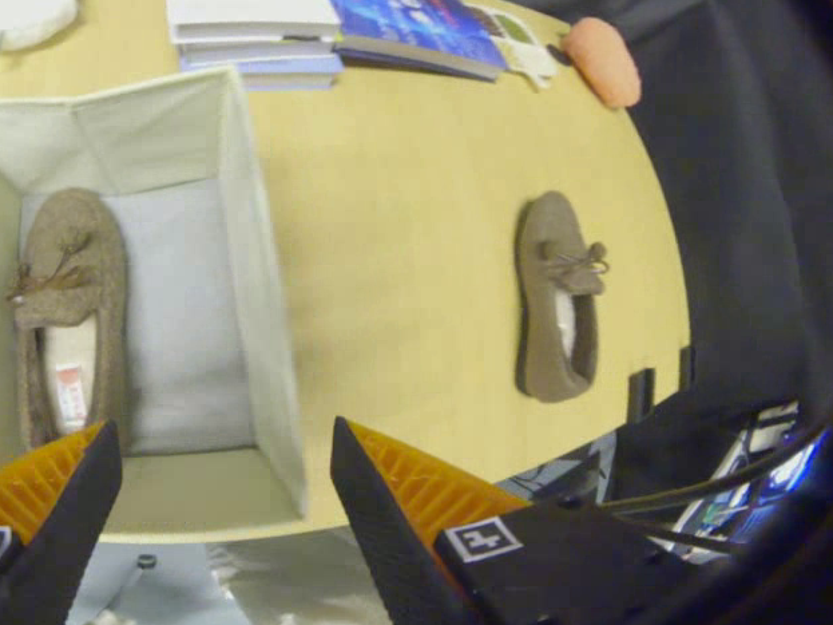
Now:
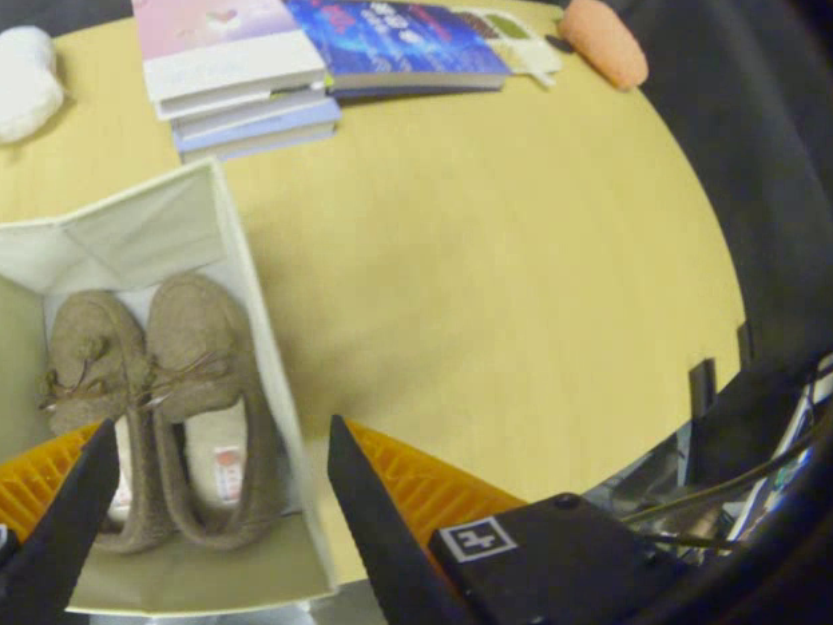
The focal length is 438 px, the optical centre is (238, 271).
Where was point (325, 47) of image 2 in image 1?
[341, 8]
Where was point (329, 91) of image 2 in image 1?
[336, 47]
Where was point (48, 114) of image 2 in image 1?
[58, 28]
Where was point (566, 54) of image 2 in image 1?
[563, 64]
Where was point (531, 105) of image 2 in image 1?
[520, 101]
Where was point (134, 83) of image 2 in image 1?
[151, 10]
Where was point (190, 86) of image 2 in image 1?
[208, 17]
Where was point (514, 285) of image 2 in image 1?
[476, 254]
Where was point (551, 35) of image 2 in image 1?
[553, 45]
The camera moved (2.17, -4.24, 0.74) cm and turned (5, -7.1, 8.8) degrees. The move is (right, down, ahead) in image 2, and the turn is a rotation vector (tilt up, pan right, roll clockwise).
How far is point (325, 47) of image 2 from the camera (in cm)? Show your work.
Match in image 1: (341, 8)
Lens distortion: too large to triangulate
Depth ≈ 39.3 cm
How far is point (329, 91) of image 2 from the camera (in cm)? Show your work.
Match in image 1: (336, 47)
Lens distortion: too large to triangulate
Depth ≈ 40.2 cm
